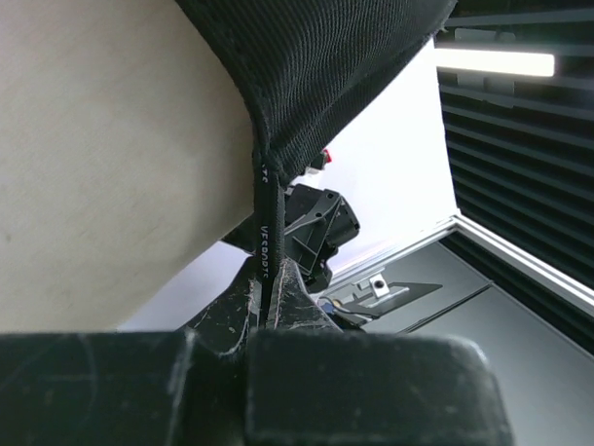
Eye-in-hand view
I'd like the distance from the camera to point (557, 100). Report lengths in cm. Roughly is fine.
Approx. 207 centimeters.
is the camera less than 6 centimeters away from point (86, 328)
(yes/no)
No.
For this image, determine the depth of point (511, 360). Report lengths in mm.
Approx. 2745 millimeters.
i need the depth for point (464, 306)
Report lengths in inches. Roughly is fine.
Approx. 127 inches.
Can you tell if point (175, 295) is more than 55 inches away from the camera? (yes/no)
No.
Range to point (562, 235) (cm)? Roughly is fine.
Approx. 253 centimeters.
